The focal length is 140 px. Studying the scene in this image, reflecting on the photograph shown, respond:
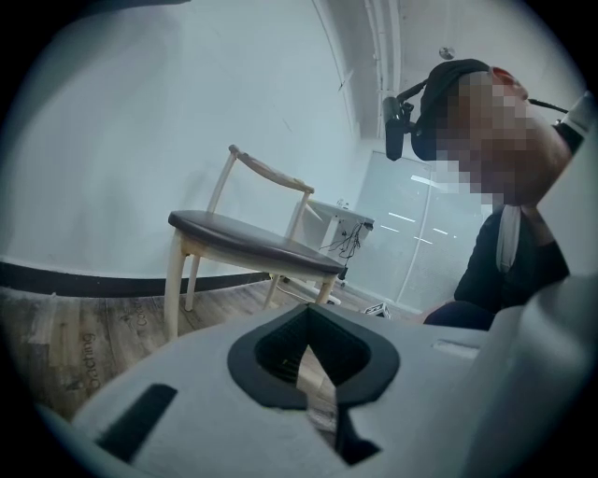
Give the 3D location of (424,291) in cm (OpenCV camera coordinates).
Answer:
(177.6, 80.1, 160.8)

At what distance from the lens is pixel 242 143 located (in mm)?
566

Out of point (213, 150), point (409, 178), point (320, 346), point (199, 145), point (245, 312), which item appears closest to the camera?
point (320, 346)

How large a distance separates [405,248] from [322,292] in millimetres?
2038

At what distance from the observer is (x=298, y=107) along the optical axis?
761 mm

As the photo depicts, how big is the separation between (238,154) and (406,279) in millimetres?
2354

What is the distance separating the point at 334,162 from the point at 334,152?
121mm

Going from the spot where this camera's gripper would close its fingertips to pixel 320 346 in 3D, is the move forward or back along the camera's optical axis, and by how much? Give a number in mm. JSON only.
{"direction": "back", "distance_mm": 24}

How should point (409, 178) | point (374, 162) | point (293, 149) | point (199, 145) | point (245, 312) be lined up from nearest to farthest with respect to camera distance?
point (199, 145), point (245, 312), point (293, 149), point (409, 178), point (374, 162)

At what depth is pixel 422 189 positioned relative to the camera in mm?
1794

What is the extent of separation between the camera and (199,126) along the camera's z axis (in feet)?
1.234

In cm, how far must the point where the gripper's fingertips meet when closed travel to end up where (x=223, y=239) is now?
16.3

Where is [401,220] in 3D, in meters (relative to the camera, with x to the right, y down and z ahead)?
(1.482, -0.248, 1.875)

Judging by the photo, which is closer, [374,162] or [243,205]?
[243,205]

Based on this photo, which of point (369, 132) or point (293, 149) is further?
point (369, 132)

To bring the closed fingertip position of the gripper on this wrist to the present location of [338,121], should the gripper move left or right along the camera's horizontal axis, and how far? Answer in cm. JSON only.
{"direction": "right", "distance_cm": 39.8}

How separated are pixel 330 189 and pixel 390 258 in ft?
4.325

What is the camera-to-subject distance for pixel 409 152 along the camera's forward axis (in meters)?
1.916

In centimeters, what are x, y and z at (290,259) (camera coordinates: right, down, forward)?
(-2.5, 4.1, 26.2)

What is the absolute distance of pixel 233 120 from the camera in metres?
0.477

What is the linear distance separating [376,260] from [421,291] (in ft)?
2.800

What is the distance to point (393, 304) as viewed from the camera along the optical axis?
1.731 metres

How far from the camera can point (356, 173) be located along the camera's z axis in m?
2.217

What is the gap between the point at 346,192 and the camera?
222.1cm

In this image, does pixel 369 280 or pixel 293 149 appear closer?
pixel 293 149

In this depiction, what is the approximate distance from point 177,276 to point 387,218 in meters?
2.340

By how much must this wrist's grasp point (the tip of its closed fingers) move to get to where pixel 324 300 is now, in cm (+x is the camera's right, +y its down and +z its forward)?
(5.1, 12.1, 25.7)
